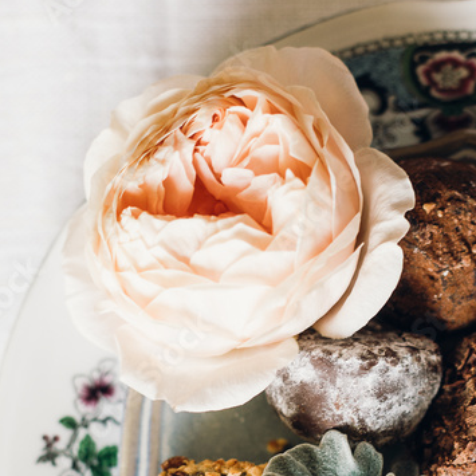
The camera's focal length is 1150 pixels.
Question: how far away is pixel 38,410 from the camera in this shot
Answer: 0.290 meters

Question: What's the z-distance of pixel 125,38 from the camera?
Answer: 0.314 meters

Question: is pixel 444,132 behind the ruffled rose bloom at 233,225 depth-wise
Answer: yes

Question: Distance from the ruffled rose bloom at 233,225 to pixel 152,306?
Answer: 0.023 meters

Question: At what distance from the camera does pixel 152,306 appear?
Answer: 0.231 meters

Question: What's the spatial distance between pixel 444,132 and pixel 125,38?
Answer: 0.094 meters

